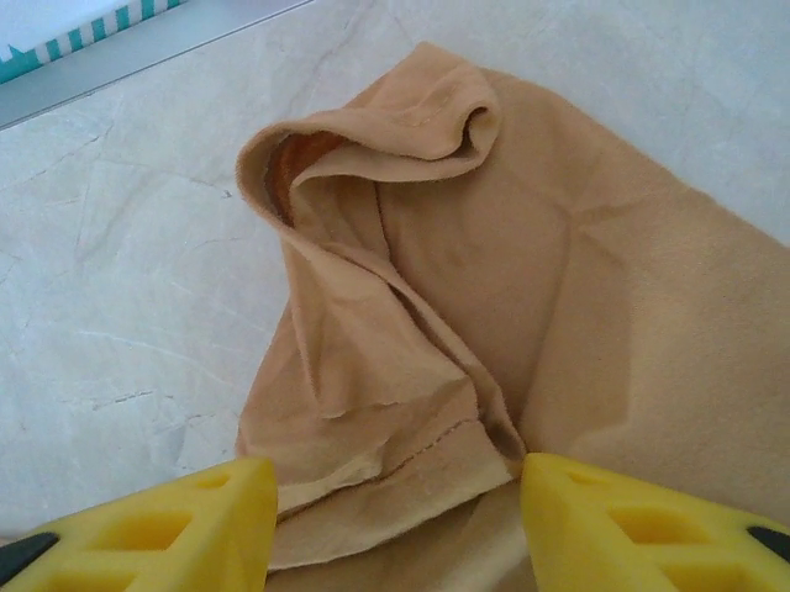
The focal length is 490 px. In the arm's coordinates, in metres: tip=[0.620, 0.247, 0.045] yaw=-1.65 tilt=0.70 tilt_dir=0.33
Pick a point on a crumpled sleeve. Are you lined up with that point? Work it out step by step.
Crumpled sleeve: at (372, 284)
Going straight down, the gripper lands at: (404, 475)
Gap right in the picture ≈ -0.005 m
Gap up in the picture ≈ 0.039 m
Picture right, in the arm's axes = (cos(yaw), sin(yaw)) = (cos(-1.65), sin(-1.65)) = (-0.079, -0.997)
Picture up, in the arm's axes = (-sin(yaw), cos(yaw)) = (0.997, -0.079)
Move = gap right * picture right + gap up * picture up = -0.005 * (-0.079, -0.997) + 0.039 * (0.997, -0.079) = (0.039, 0.002) m
New position = tip + move = (0.620, 0.247) + (0.039, 0.002) = (0.659, 0.249) m
Length of the move = sqrt(0.039^2 + 0.002^2) = 0.039 m
Lined up (within 0.02 m)? 0.039 >= 0.02, so no
